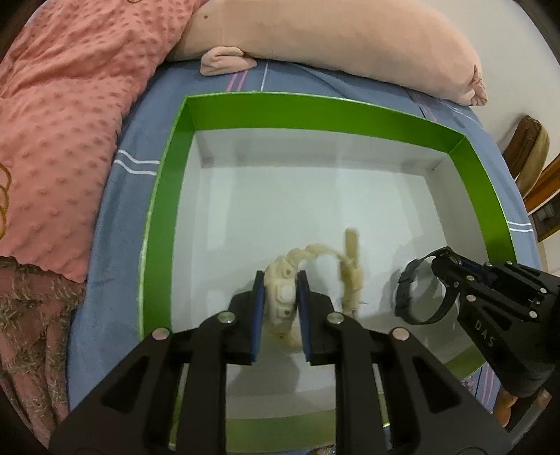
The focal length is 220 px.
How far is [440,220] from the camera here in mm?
190

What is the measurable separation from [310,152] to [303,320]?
0.146m

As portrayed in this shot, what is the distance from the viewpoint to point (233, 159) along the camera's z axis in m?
0.186

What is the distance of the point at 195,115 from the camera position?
13.8 centimetres

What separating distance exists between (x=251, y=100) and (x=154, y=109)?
0.565ft

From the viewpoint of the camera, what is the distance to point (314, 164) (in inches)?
7.71

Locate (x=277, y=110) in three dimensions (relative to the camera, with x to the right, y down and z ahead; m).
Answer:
(-0.002, -0.083, 0.143)

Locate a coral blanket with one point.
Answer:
(63, 104)

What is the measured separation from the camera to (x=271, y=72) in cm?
26.9

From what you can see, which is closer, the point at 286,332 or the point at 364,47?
the point at 286,332

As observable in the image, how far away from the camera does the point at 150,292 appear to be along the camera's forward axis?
7.9cm

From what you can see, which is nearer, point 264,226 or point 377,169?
point 264,226

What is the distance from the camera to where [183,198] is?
0.439 ft

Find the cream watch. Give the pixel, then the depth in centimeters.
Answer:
[281, 298], 9.6 centimeters

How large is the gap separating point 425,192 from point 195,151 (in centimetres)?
23.8

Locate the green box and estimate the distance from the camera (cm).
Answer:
[244, 112], 14.3 cm

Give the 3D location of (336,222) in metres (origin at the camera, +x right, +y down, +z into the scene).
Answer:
(0.047, -0.001, 0.176)

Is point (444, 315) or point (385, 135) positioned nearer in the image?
point (444, 315)

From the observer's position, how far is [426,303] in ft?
0.500
